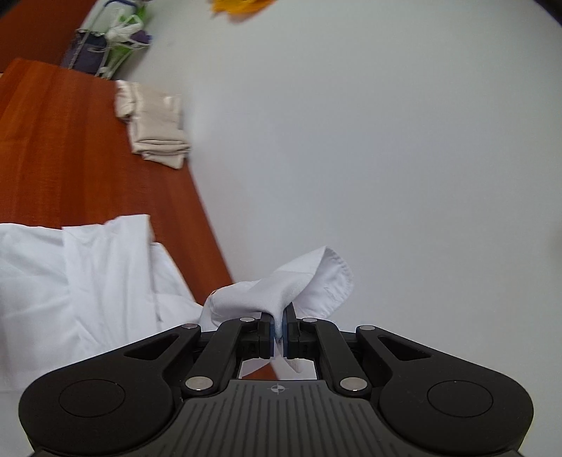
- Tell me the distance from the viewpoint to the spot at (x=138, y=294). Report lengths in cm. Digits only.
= 40.8
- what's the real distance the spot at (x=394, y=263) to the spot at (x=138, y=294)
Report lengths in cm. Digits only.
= 46.0
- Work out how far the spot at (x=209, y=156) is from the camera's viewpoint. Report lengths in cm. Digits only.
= 71.4
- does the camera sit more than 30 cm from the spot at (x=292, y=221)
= yes
